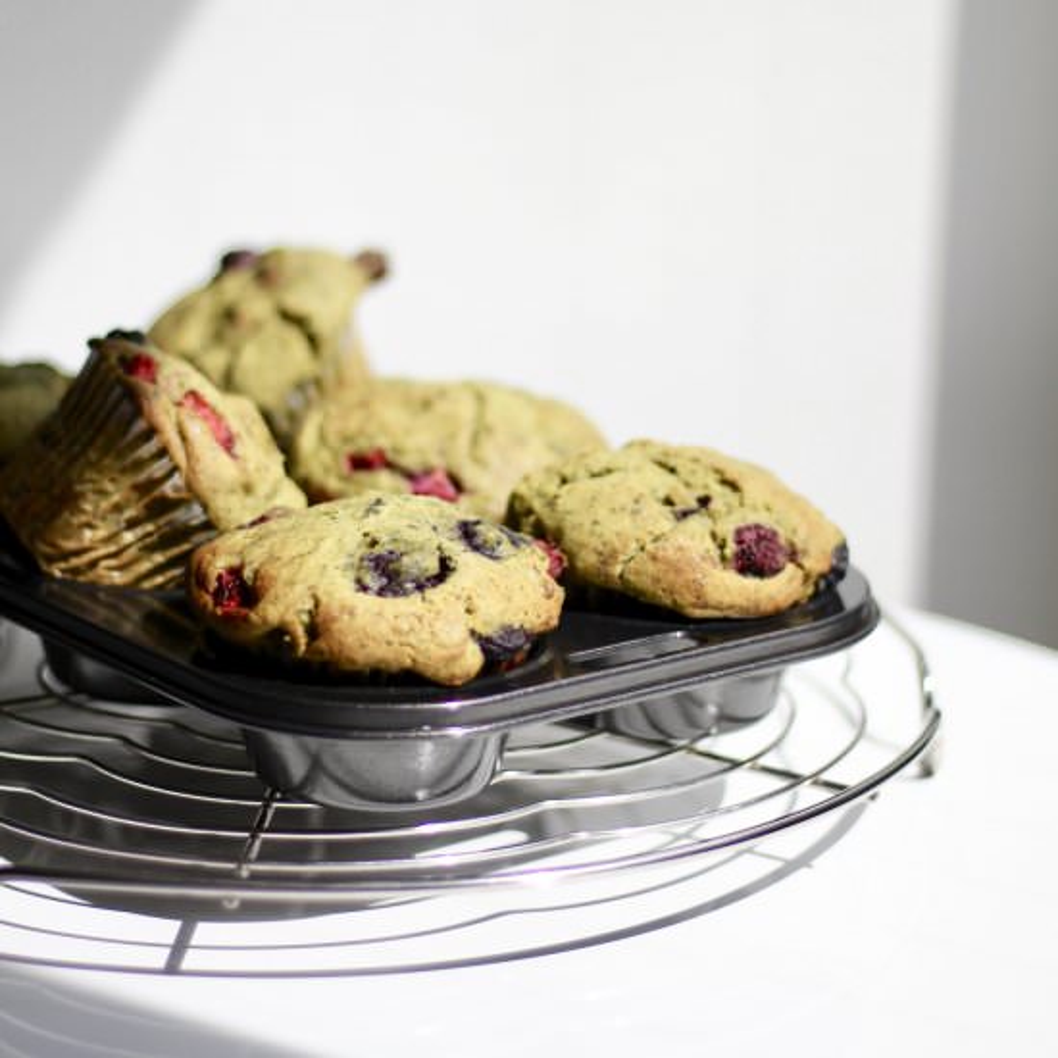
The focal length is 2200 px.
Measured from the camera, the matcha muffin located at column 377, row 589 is 49.7 cm away.
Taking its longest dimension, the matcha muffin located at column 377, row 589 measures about 8.5 cm.
